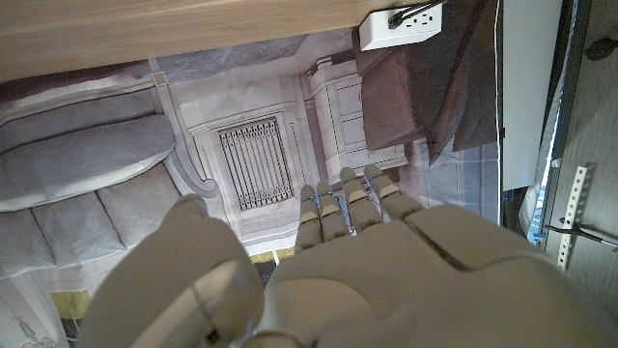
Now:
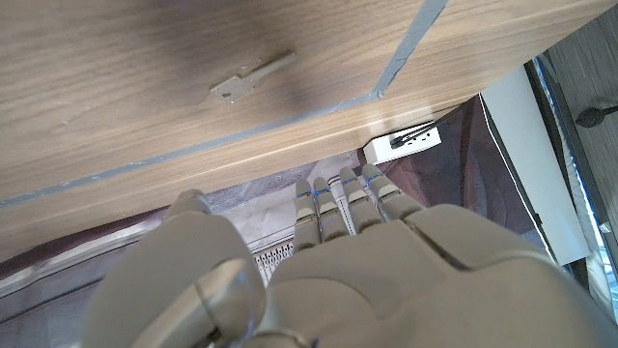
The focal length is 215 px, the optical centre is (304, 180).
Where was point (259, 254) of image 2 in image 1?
[240, 128]
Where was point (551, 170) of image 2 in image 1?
[537, 104]
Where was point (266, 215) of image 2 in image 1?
[248, 88]
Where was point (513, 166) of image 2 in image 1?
[502, 79]
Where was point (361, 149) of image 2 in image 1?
[357, 28]
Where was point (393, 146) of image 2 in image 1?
[391, 25]
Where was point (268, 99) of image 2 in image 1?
out of view
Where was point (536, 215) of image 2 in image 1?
[502, 129]
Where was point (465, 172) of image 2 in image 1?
[455, 75]
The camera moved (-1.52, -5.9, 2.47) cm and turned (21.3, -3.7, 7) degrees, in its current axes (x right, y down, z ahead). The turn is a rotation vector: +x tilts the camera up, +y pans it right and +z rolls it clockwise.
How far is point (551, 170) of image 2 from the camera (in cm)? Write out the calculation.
Same point in image 1: (537, 104)
Lens distortion: small, but non-square pixels can throw off triangulation
Depth by eye ≈ 145.2 cm
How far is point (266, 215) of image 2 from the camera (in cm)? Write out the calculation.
Same point in image 1: (248, 88)
Lens distortion: small, but non-square pixels can throw off triangulation
Depth by eye ≈ 49.7 cm
